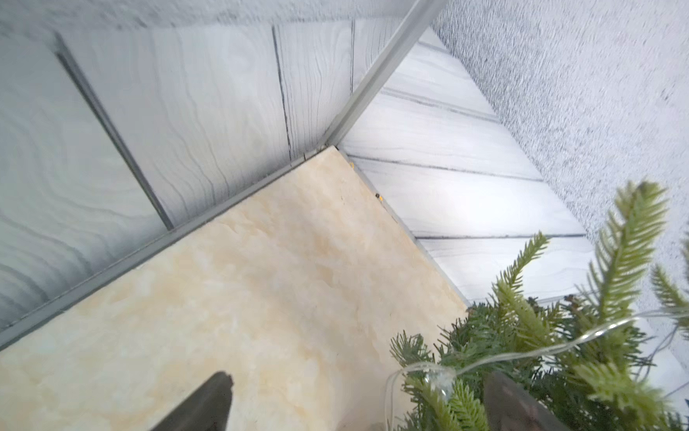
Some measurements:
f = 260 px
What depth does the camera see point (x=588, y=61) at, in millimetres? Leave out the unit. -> 349
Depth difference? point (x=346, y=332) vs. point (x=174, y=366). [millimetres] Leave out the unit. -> 124
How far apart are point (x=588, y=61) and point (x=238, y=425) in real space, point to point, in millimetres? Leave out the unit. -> 582
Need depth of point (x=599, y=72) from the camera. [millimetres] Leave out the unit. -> 349
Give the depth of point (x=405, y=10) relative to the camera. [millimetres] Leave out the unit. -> 371
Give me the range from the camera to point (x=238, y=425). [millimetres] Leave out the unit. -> 251
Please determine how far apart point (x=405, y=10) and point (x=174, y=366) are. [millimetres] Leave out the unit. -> 481
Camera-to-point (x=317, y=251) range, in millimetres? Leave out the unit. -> 403
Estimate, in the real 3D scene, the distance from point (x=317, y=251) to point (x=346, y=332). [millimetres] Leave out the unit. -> 118
